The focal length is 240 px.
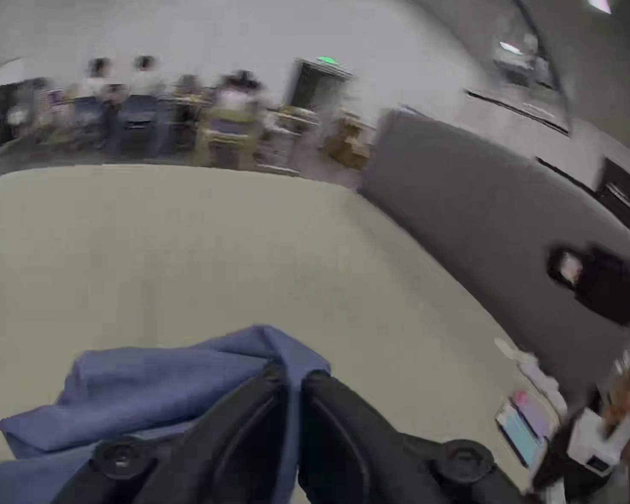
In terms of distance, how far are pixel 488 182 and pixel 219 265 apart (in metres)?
0.868

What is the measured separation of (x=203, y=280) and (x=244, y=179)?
26.62 inches

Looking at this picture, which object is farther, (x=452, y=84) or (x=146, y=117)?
(x=452, y=84)

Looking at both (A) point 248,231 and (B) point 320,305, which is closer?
(B) point 320,305

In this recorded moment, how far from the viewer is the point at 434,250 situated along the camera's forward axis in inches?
35.61

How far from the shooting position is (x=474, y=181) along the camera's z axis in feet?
2.405

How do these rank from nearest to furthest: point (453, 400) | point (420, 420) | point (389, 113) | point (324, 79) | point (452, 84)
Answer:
point (420, 420), point (453, 400), point (389, 113), point (324, 79), point (452, 84)

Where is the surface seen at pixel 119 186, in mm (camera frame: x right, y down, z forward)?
(-681, -235, 649)

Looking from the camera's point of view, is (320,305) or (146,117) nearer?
(320,305)

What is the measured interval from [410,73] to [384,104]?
1428mm

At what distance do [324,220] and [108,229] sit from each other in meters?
0.683

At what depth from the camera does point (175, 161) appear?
98.62 inches

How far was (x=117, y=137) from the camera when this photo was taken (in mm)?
1879

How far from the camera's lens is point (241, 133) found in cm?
243.5

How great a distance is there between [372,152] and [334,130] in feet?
17.742

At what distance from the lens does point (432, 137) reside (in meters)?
0.892

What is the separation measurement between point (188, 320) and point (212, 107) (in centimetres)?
281.1

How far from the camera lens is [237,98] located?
2179 mm

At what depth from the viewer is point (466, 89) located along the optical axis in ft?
22.428

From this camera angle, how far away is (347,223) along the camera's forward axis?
907mm

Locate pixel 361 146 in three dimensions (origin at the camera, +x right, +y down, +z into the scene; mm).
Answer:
(1073, -2360, 5124)

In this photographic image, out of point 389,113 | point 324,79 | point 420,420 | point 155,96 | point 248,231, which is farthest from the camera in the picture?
point 324,79

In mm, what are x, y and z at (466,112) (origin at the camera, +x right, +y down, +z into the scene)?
(5895, -5276, 7206)
